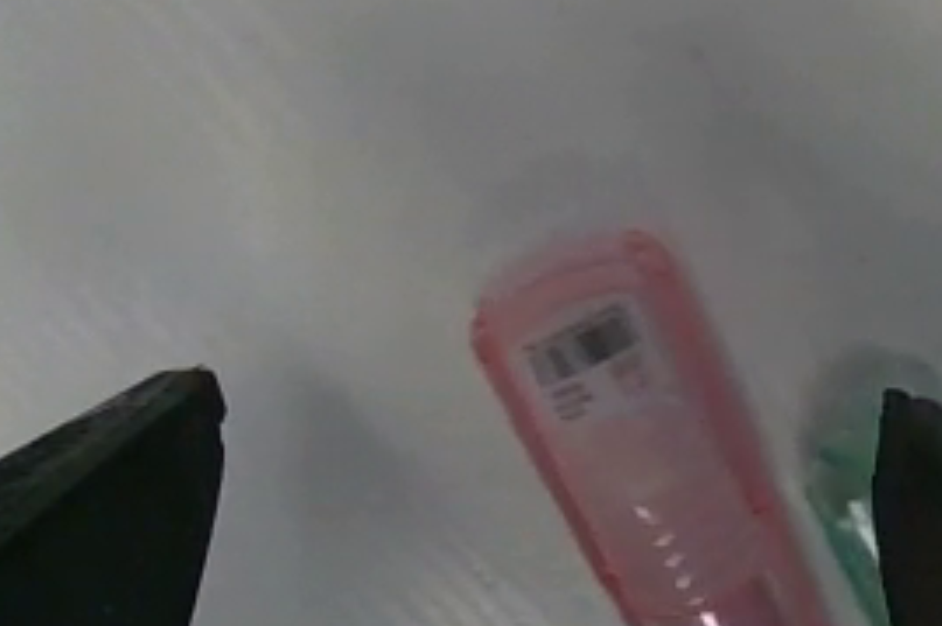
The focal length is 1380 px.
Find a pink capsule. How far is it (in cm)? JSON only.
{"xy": [663, 526], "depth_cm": 17.2}
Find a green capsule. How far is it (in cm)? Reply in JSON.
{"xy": [842, 491], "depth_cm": 17.8}
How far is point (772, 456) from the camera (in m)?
0.184
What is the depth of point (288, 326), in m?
0.178
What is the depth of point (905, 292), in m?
0.180
